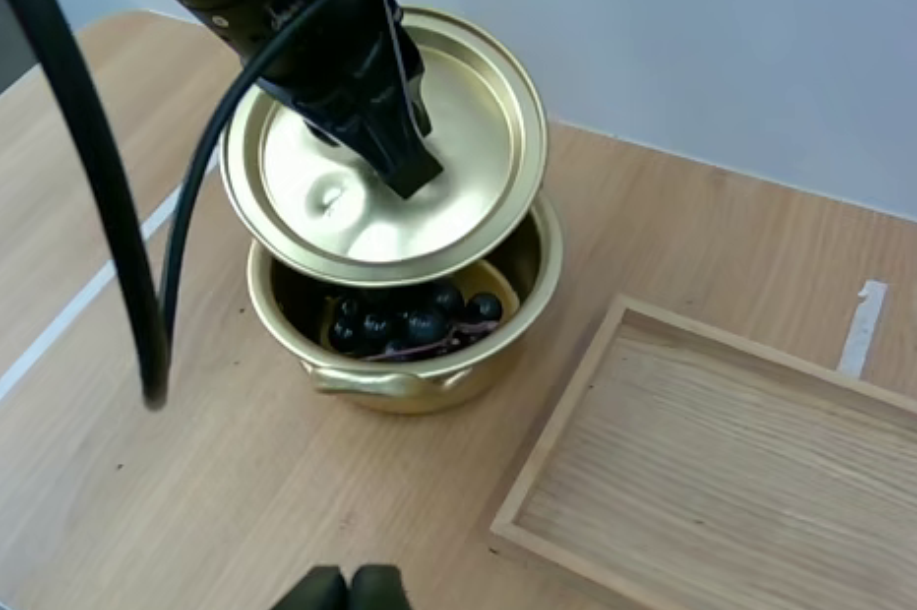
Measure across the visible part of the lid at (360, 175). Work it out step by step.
True size ≈ 15.9 cm
Opposite edges: (254, 231), (533, 86)
Apparent size = √((533 − 254)² + (231 − 86)²) = 314 px
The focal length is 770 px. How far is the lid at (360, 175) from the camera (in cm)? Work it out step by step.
Distance = focal length × true size / apparent size = 770 × 15.9 / 314 = 39.0 cm
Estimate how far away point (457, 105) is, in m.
0.398
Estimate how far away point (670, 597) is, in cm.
35.5
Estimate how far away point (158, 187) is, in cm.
54.8
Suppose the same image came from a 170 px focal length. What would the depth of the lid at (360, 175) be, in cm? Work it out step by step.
Distance = focal length × true size / apparent size = 170 × 15.9 / 314 = 8.6 cm
